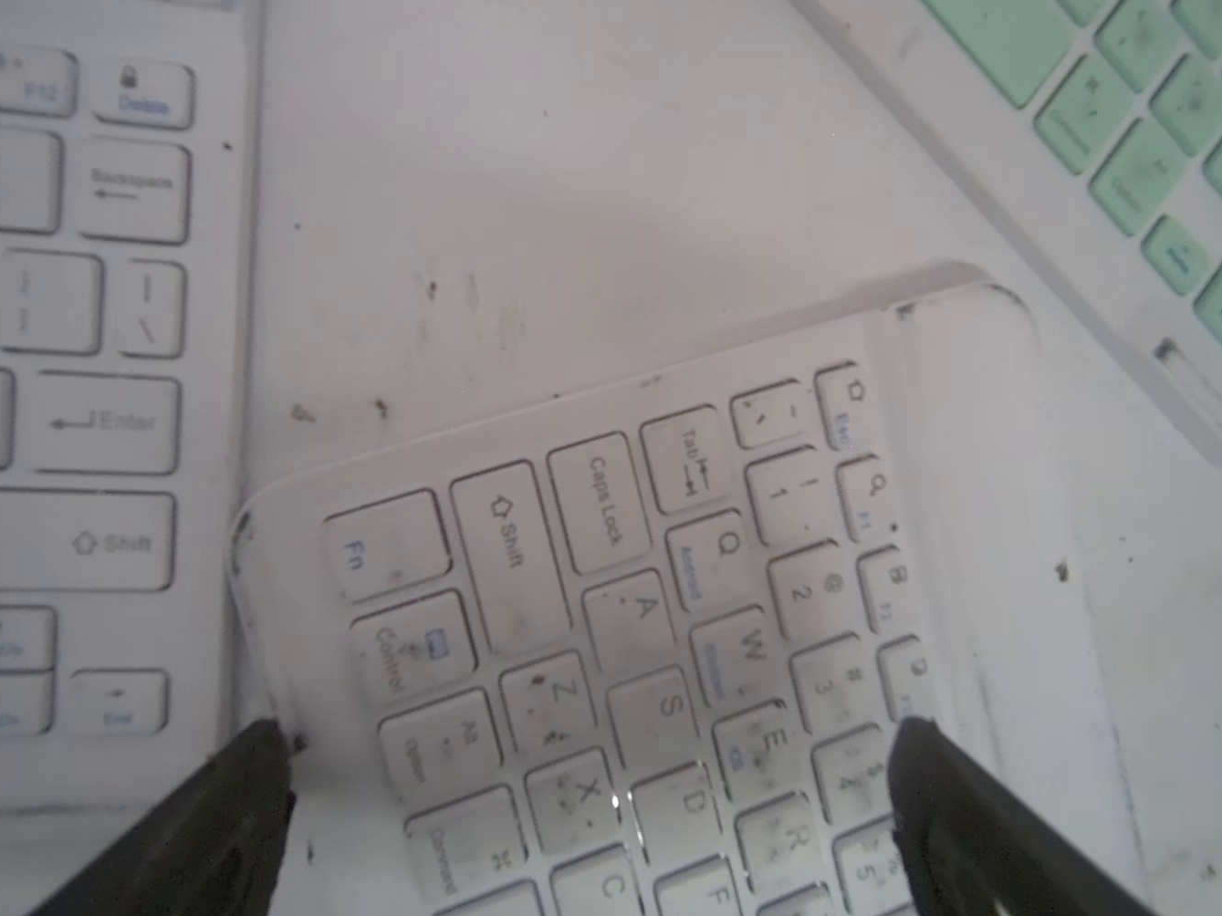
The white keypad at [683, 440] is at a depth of 11.0 cm.
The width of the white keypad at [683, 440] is 1.4 cm.
